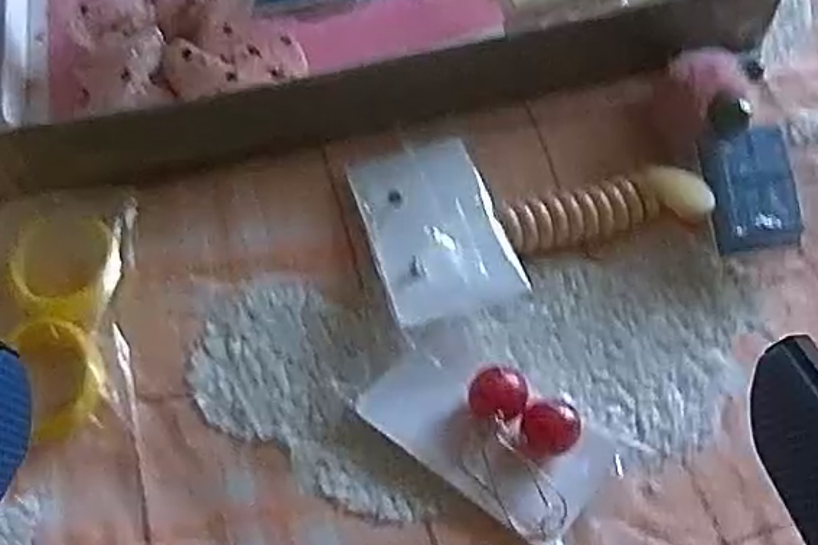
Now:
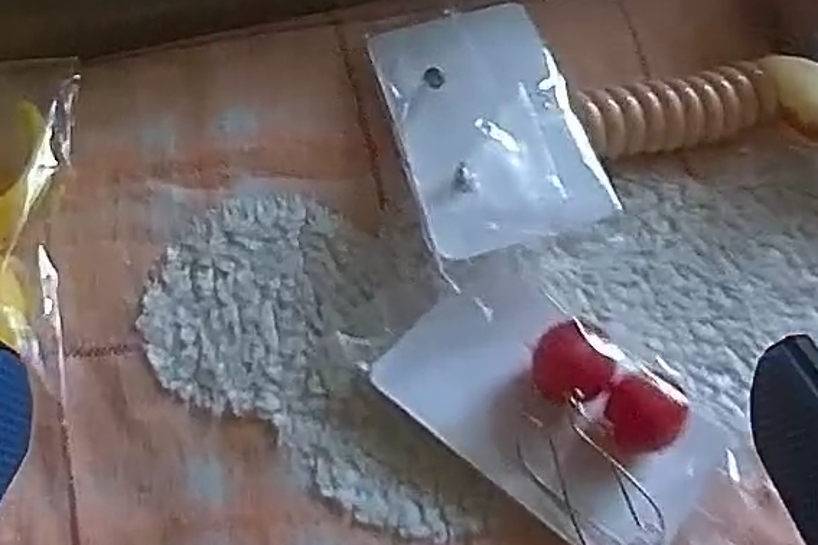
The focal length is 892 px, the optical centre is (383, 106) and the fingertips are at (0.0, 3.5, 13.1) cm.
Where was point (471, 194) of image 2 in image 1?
[422, 280]
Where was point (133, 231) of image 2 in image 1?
[181, 312]
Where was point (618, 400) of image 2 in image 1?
[530, 419]
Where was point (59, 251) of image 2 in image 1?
[128, 328]
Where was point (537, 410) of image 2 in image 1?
[473, 428]
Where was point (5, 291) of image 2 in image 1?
[92, 358]
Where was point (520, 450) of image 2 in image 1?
[461, 457]
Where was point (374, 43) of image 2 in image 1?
[351, 173]
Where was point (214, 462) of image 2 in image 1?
[246, 473]
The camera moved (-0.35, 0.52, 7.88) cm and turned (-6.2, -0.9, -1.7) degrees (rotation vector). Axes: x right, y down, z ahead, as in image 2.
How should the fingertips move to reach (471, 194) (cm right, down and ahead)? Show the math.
In image 1: (422, 280)
Lens distortion: small
With the camera's turn undone = (422, 280) rotated by (6.2, 0.9, 1.7) degrees = (432, 183)
Shift in x = 432 − 471 = -39 px
Pixels from centre = 432 − 383 = 49 px
Depth = (focal length × move right − pixels from centre × move ahead) / shift = (892 × (-0.35) − 49 × 7.88) / (-39) = (-312.2 − 386.12) / (-39) = -698.32 / (-39) = 17.9 cm
Right of the camera = (x − centre x) × depth / focal length = (471 − 383) × 17.9 / 892 = 1.8 cm
Down from the camera = (y − centre y) × depth / focal length = (194 − 106) × 17.9 / 892 = 1.8 cm
Offset = (right, down, depth) − fingertips = (1.8, 1.8, 17.9) − (0.0, 3.5, 13.1) = (1.8, -1.7, 4.8) cm
Is that point where the fingertips would close? no
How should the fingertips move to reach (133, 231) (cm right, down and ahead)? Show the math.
In image 1: (181, 312)
Lens distortion: small
With the camera's turn undone = (181, 312) rotated by (6.2, 0.9, 1.7) degrees = (195, 206)
Shift in x = 195 − 133 = 62 px
Pixels from centre = 195 − 383 = -188 px
Depth = (focal length × move right − pixels from centre × move ahead) / shift = (892 × (-0.35) − (-188) × 7.88) / 62 = (-312.2 − (-1481.44)) / 62 = 1169.24 / 62 = 18.9 cm
Right of the camera ≈ -5.5 cm
Down from the camera ≈ 2.7 cm
Offset = (right, down, depth) − fingertips = (-5.5, 2.7, 18.9) − (0.0, 3.5, 13.1) = (-5.5, -0.8, 5.8) cm
Is that point where the fingertips would close? no
